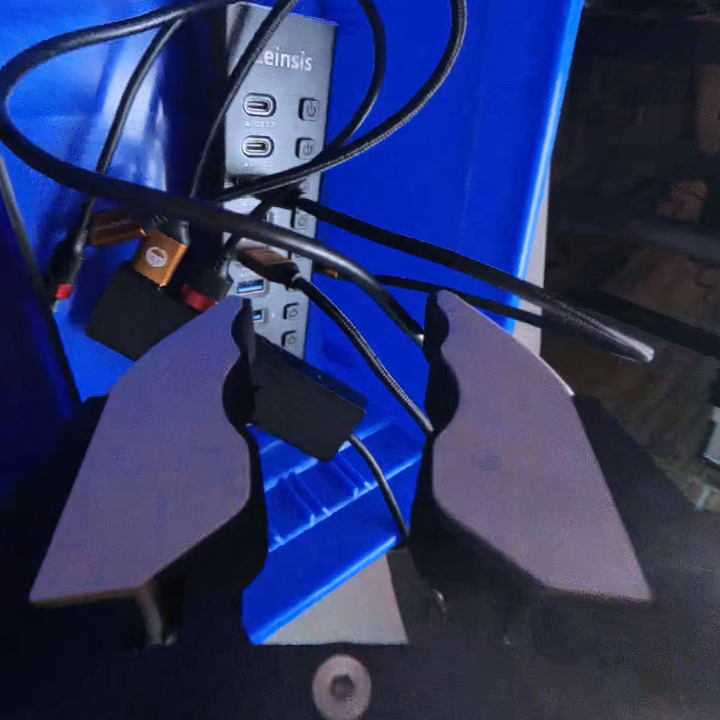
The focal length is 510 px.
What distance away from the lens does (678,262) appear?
254.8 cm

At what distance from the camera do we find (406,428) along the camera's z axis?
0.861 ft

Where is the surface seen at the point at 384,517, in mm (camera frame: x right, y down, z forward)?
(10, 67, 223)

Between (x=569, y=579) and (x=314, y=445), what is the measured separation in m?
0.145

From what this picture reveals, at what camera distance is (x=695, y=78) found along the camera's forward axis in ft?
5.136

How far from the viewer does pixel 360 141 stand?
148mm

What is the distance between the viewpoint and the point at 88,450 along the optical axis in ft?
0.264

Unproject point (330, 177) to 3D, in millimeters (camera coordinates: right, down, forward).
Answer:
(-14, -81, 219)

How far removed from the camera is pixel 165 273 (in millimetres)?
173

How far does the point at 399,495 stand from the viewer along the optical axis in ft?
0.773

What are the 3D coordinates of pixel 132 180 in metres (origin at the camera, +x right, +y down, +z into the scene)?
(-0.082, -0.064, 0.175)

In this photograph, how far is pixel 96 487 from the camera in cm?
7.5

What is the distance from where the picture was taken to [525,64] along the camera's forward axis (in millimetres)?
148
